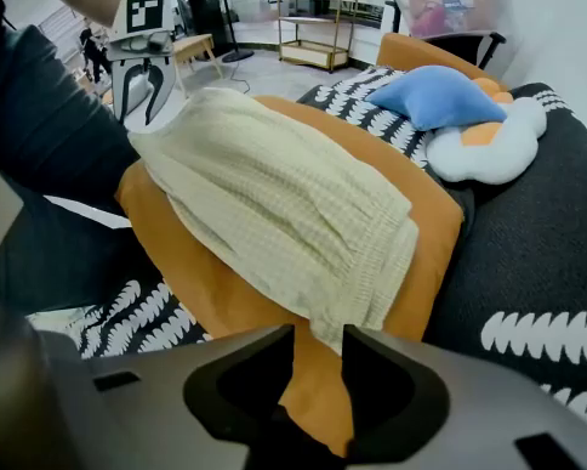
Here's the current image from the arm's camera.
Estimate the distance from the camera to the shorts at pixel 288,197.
about 0.16 m
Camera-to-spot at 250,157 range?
about 0.17 m
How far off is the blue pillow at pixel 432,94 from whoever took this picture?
about 0.28 m
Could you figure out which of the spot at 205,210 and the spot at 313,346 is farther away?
the spot at 205,210
